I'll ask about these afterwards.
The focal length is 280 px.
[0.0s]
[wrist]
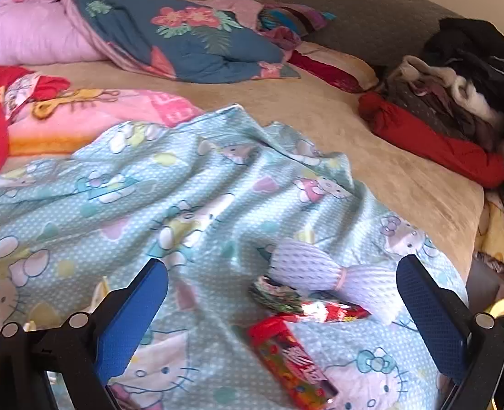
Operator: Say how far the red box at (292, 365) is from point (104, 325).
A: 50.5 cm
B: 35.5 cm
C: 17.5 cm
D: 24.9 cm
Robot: C
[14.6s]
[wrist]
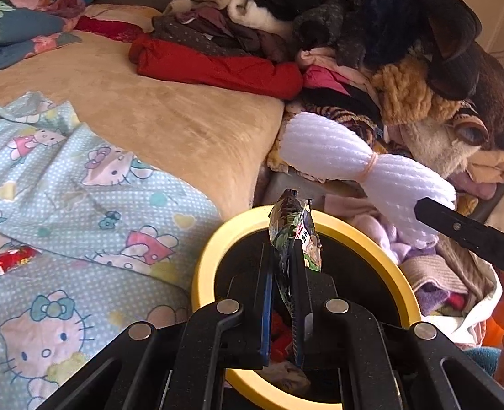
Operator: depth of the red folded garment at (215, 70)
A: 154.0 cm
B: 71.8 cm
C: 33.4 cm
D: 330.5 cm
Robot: B
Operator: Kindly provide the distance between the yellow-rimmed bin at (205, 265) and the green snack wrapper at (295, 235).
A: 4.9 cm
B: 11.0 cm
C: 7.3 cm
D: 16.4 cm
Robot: D
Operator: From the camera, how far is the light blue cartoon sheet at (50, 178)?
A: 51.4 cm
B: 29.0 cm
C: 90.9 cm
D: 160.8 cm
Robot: B
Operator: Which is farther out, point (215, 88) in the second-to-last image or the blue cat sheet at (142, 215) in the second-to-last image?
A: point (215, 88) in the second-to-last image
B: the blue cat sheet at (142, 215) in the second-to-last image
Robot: A
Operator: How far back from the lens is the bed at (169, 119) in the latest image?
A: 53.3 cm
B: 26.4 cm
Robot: A
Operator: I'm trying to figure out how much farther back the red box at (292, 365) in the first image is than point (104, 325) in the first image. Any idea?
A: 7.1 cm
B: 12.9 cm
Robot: B
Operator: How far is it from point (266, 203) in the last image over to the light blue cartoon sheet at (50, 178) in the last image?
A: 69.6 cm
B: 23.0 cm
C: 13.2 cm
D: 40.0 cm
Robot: A
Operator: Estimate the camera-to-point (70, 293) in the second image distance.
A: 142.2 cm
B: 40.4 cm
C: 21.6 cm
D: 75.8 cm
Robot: C
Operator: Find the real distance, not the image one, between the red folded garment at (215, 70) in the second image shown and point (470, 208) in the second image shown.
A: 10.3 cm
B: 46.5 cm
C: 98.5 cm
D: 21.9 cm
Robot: C
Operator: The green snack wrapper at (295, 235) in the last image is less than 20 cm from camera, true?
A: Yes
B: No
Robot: A
